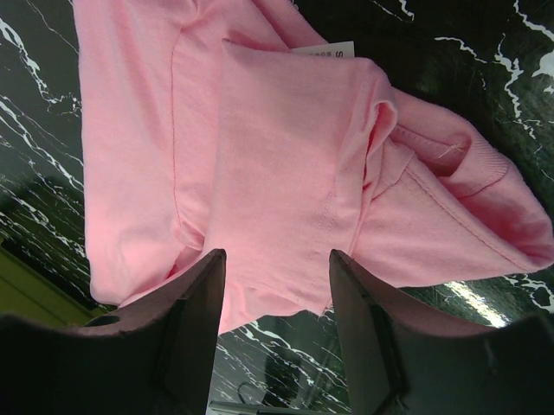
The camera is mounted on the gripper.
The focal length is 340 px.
Prompt: The white size label stays where it is. Does the pink cloth located at (256, 150) need to be moved left or right to reach it?
(A) right
(B) left
Response: (A) right

Prompt: would the gripper's fingertips end up short of the white size label after going 3 cm forward?
(A) No
(B) Yes
Response: (B) Yes

Prompt: Picture-wise, does getting the white size label to the pink cloth located at (256, 150) require moving it down or up?
(A) down
(B) up
Response: (A) down

Prompt: Is advancing the gripper 3 cm enough to take its fingertips past the pink cloth located at (256, 150)?
(A) No
(B) Yes
Response: (A) No

